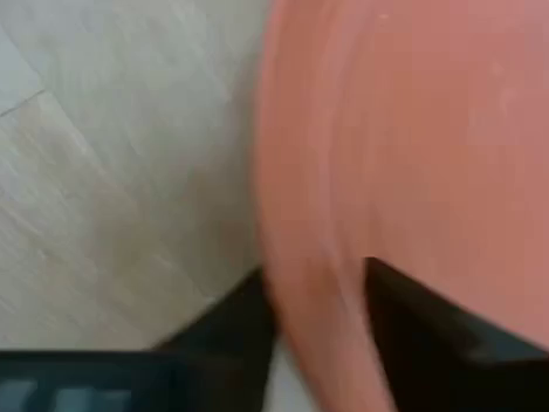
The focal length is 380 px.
From where this photo was taken, how far away is the spot at pixel (87, 240)? [mm] about 101 millimetres
Does the spot at pixel (38, 122) fall at a range of less than 200 millimetres from the camera? yes
Determine whether the spot at pixel (198, 49) is positioned at a distance of less than 57 millimetres from the camera. no
Distance from the spot at pixel (87, 240) to the spot at pixel (38, 122)? [mm] about 33 millimetres
In three-dimensional space, how far apart are the spot at pixel (505, 247) and the spot at pixel (393, 207)? [mm] about 42 millimetres
